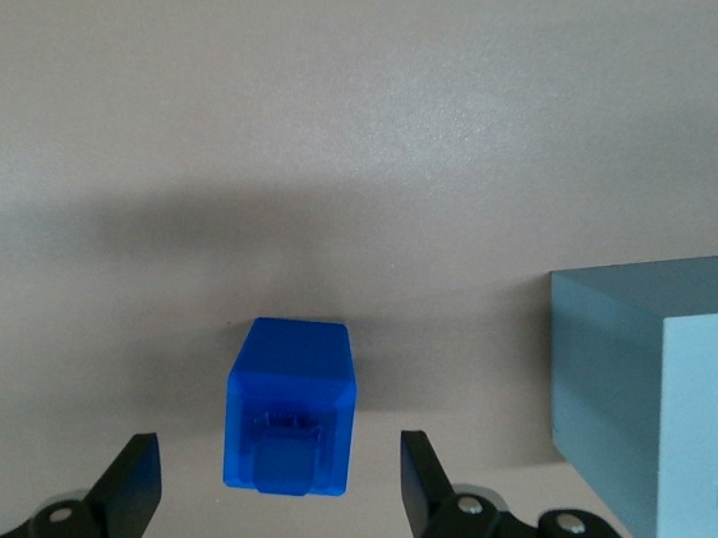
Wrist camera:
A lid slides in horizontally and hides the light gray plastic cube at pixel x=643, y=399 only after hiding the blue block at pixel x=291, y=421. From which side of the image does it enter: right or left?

Left

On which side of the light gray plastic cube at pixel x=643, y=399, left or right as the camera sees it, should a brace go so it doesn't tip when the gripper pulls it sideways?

Left

